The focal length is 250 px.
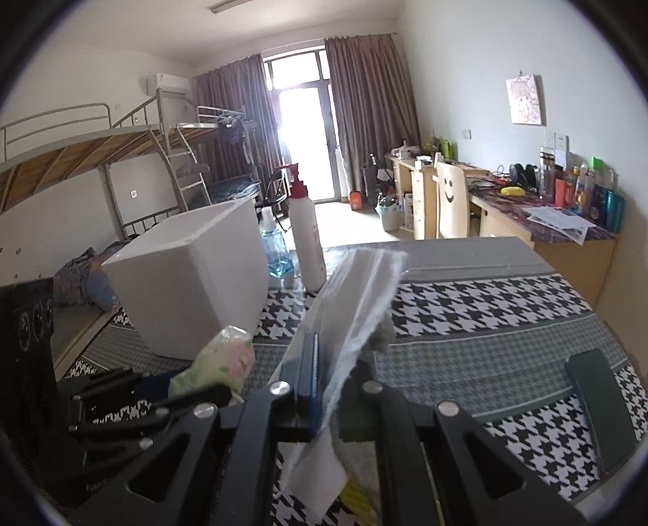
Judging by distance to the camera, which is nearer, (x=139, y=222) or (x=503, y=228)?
(x=503, y=228)

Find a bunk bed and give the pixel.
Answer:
(101, 150)

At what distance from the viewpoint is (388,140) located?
3203 mm

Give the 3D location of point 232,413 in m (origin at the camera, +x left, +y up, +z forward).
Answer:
(0.031, -0.046, 0.069)

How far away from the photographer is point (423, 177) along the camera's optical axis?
1.555m

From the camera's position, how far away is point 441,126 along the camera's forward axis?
2.161 m

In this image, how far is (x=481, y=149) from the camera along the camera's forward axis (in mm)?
1482

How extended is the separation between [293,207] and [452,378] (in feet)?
0.988

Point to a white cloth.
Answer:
[357,308]

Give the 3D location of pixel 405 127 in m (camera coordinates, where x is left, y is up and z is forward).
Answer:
(-1.181, 2.177, 3.043)

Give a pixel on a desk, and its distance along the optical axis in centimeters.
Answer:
(527, 227), 50.9 centimeters

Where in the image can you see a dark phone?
[600,409]

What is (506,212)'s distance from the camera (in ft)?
2.043

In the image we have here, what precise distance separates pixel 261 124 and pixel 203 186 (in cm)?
195.4

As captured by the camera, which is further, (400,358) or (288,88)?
(288,88)

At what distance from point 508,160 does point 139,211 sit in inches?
140.38

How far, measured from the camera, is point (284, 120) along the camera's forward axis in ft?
10.860

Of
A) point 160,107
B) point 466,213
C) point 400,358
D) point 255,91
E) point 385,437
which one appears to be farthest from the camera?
point 255,91

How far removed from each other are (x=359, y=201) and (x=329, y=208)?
1.662ft

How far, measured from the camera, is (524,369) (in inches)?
7.63

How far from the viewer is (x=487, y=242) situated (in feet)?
1.510
